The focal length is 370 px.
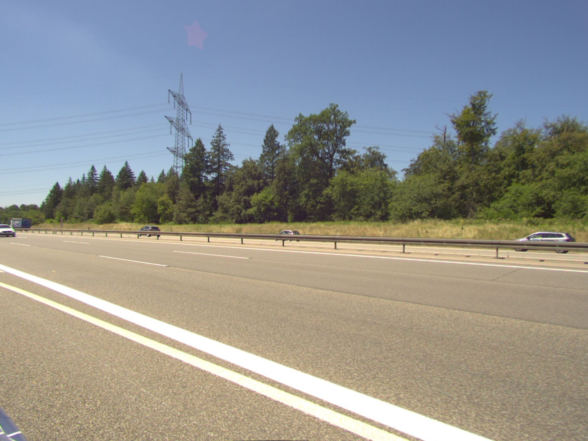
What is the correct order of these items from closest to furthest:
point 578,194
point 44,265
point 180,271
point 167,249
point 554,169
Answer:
1. point 180,271
2. point 44,265
3. point 167,249
4. point 578,194
5. point 554,169

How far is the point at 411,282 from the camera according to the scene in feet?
29.6

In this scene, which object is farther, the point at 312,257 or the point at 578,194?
the point at 578,194

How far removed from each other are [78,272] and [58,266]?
235cm

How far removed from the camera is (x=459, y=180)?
59.5 m

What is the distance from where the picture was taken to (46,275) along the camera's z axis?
1013 cm

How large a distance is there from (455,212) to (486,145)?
26350 millimetres

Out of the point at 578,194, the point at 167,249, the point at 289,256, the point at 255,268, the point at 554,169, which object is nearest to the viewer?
the point at 255,268

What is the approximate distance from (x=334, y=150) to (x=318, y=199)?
34.8ft

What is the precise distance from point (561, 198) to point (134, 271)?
6165 centimetres

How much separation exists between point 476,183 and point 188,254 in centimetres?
5549

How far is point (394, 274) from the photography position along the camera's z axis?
10.2 meters

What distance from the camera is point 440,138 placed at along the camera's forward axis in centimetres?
8145

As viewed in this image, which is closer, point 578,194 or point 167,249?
point 167,249

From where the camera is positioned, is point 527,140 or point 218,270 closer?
point 218,270

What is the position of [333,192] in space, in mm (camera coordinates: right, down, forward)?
(7852, -5559, 73903)

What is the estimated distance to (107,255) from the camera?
17.0 metres

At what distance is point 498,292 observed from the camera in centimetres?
780

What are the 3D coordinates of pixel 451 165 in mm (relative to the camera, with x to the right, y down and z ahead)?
(25594, -8651, 61326)

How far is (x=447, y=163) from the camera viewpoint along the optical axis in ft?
199

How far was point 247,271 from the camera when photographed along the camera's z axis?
1110 centimetres

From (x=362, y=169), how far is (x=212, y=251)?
203 feet

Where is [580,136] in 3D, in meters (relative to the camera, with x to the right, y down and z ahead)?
(41.11, -11.73, 54.90)
